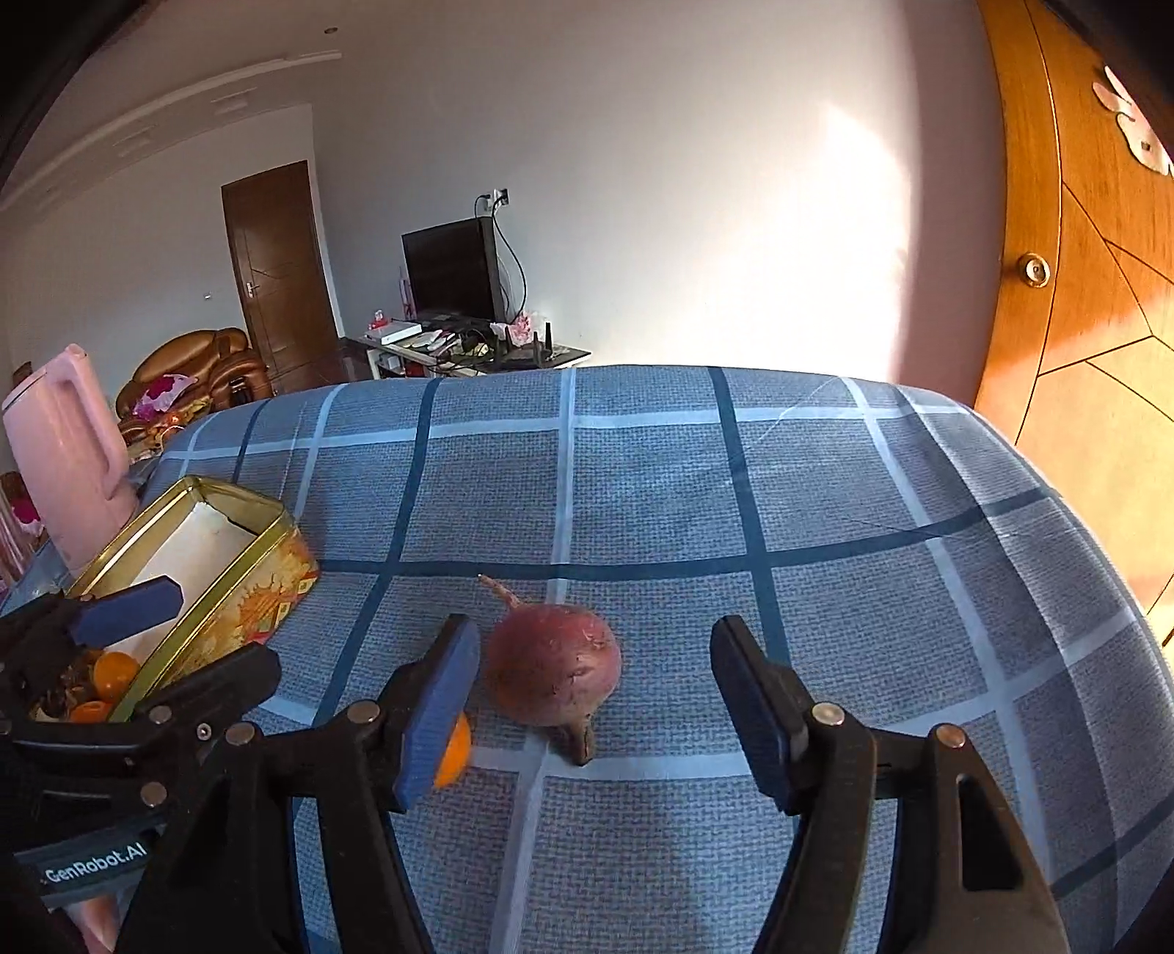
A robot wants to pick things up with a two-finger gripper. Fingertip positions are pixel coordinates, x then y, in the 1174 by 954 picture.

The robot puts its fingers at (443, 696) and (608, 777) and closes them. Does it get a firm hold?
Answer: No

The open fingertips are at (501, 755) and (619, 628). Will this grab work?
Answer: Yes

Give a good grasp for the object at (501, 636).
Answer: [[464, 704], [643, 660]]

